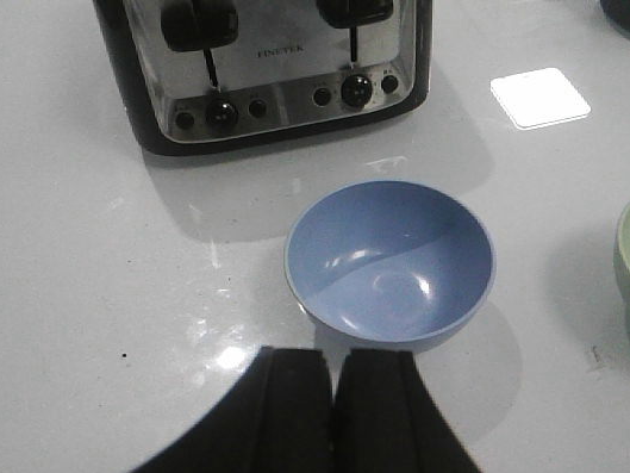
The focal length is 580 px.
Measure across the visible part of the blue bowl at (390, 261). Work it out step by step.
True span ≈ 13.3 cm
Edge pixels: (285, 262), (493, 262)
Apparent span = 493 - 285 = 208 px
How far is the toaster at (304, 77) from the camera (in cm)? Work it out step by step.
True span ≈ 25.5 cm
Edge pixels: (116, 77), (428, 77)
Apparent span = 428 - 116 = 312 px
Depth = focal length × true span / apparent span = 580 × 25.5 / 312 = 47.4 cm
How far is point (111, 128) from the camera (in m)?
0.55
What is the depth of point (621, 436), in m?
0.35
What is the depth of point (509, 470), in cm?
34.2
